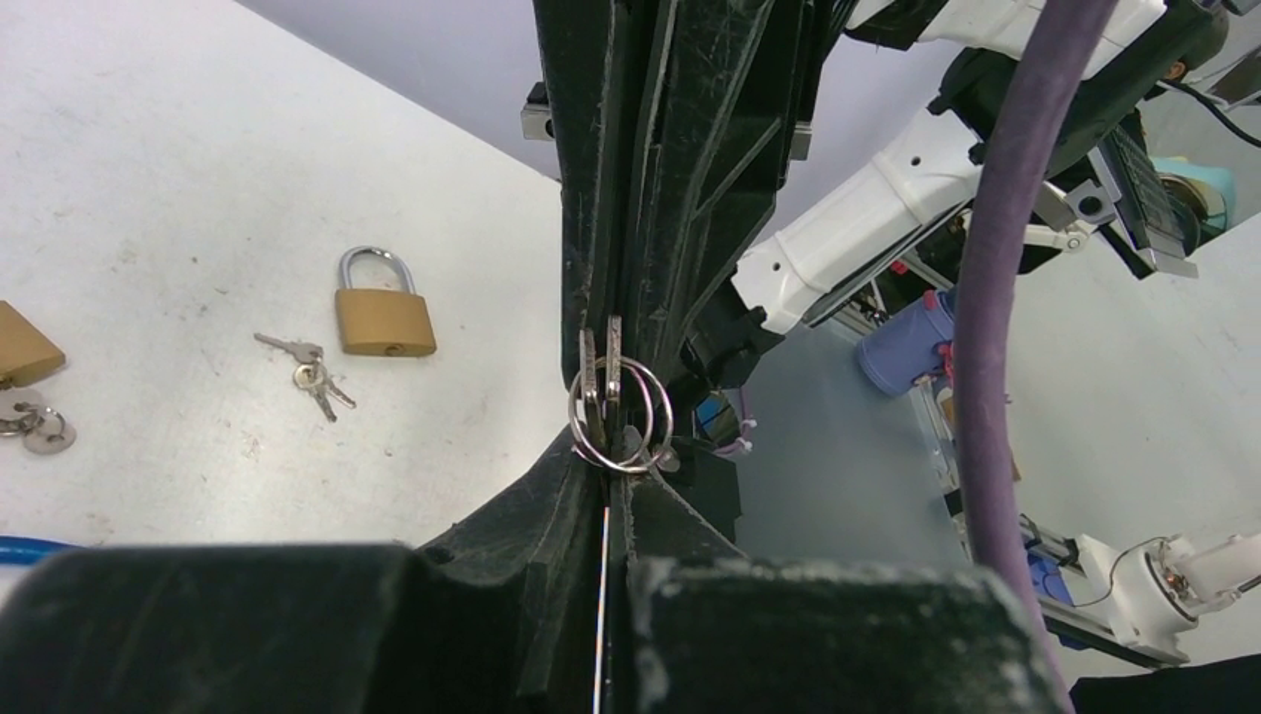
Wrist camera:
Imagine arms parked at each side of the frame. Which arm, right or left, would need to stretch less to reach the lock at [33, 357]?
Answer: left
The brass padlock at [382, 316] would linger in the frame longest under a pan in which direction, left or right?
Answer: left
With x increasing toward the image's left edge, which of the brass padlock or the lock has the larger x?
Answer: the lock
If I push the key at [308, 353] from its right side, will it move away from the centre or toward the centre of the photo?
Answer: away from the centre
